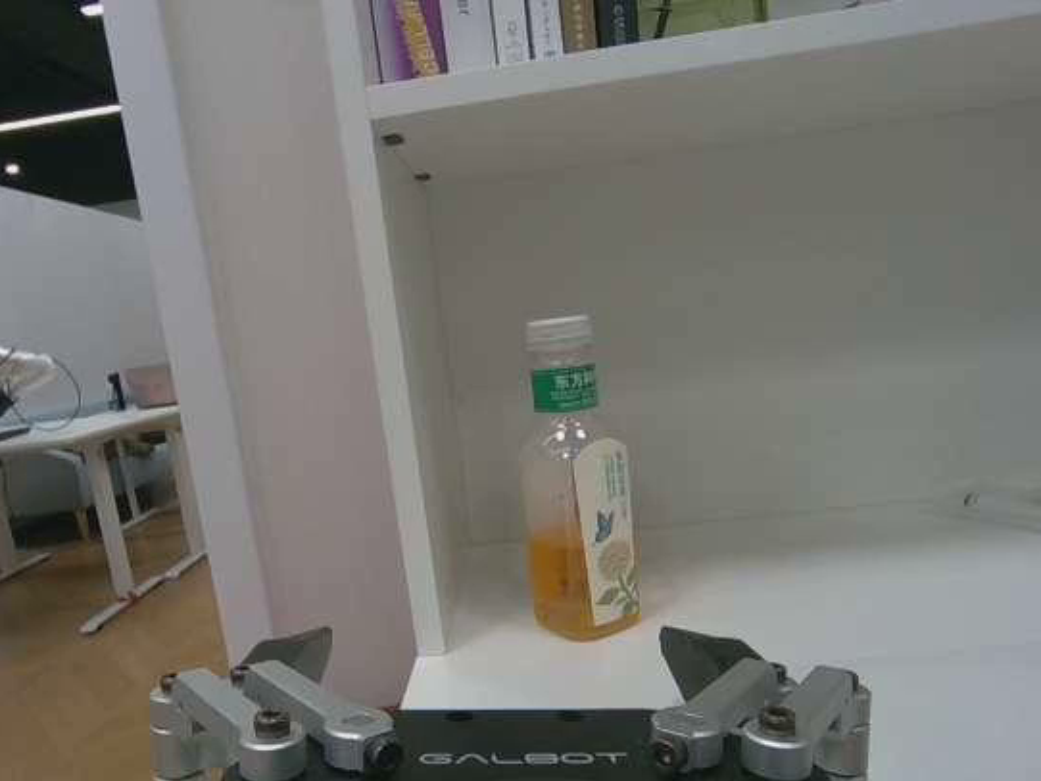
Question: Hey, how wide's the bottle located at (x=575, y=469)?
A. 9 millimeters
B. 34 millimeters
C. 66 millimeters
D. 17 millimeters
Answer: C. 66 millimeters

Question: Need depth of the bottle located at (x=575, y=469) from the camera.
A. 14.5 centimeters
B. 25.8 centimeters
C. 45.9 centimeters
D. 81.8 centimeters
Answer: C. 45.9 centimeters

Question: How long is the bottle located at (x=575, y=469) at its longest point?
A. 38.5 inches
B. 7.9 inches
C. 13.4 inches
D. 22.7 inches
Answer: B. 7.9 inches

